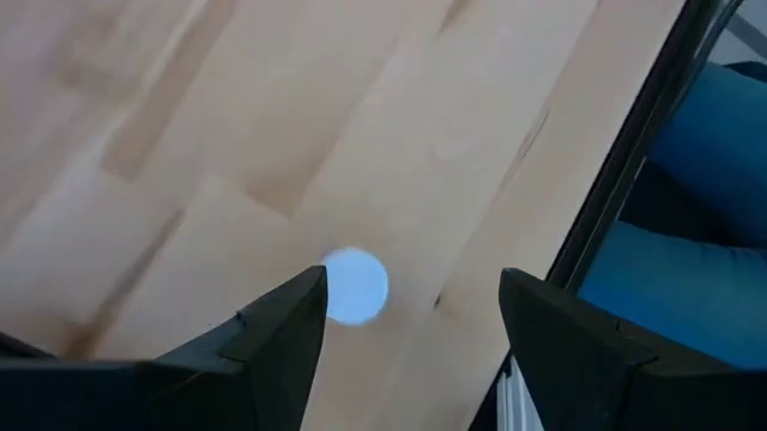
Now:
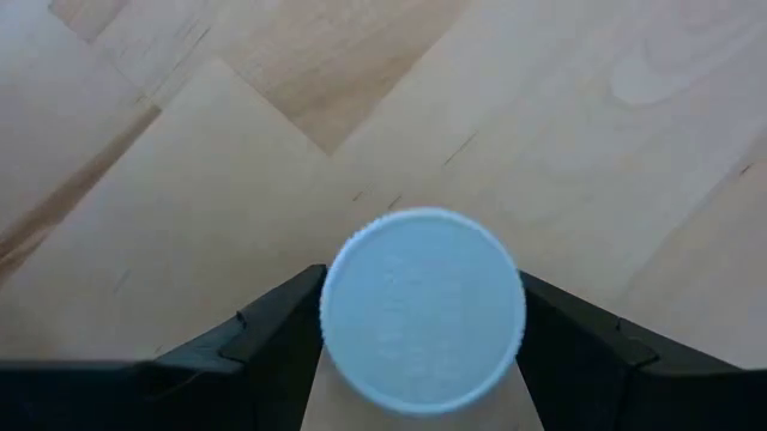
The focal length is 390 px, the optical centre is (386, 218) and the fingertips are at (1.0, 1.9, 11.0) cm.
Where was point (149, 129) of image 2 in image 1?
[180, 227]
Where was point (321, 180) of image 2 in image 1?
[288, 232]
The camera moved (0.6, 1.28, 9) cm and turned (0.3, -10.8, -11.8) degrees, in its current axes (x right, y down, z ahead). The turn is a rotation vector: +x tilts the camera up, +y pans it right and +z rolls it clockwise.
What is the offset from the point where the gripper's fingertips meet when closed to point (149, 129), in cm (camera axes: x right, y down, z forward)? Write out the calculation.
In image 1: (180, 227)
Lens distortion: small
With the camera's turn undone = (180, 227) rotated by (-0.3, 10.8, 11.8) degrees = (268, 196)
Parallax in x = 268 - 149 = 119 px
Pixels from centre = 268 - 386 = -118 px
Depth = (focal length · move right - pixels from centre · move ahead) / parallax = (390 · 0.6 - (-118) · 9) / 119 = (234 - (-1062)) / 119 = 1296 / 119 = 10.9 cm
Right of the camera = (x - centre x) · depth / focal length = (149 - 386) · 10.9 / 390 = -6.6 cm
Down from the camera = (y - centre y) · depth / focal length = (129 - 218) · 10.9 / 390 = -2.5 cm
From the fingertips = (right, down, depth) - fingertips = (-6.6, -2.5, 10.9) - (1.0, 1.9, 11.0) = (-7.6, -4.4, -0.1) cm
Between the fingers? no
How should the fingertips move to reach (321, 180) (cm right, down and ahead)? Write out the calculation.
In image 1: (288, 232)
Lens distortion: small
With the camera's turn undone = (288, 232) rotated by (-0.3, 10.8, 11.8) degrees = (362, 221)
Parallax in x = 362 - 321 = 41 px
Pixels from centre = 362 - 386 = -24 px
Depth = (focal length · move right - pixels from centre · move ahead) / parallax = (390 · 0.6 - (-24) · 9) / 41 = (234 - (-216)) / 41 = 450 / 41 = 11.0 cm
Right of the camera = (x - centre x) · depth / focal length = (321 - 386) · 11.0 / 390 = -1.8 cm
Down from the camera = (y - centre y) · depth / focal length = (180 - 218) · 11.0 / 390 = -1.1 cm
From the fingertips = (right, down, depth) - fingertips = (-1.8, -1.1, 11.0) - (1.0, 1.9, 11.0) = (-2.8, -3.0, 0.0) cm
Between the fingers? no
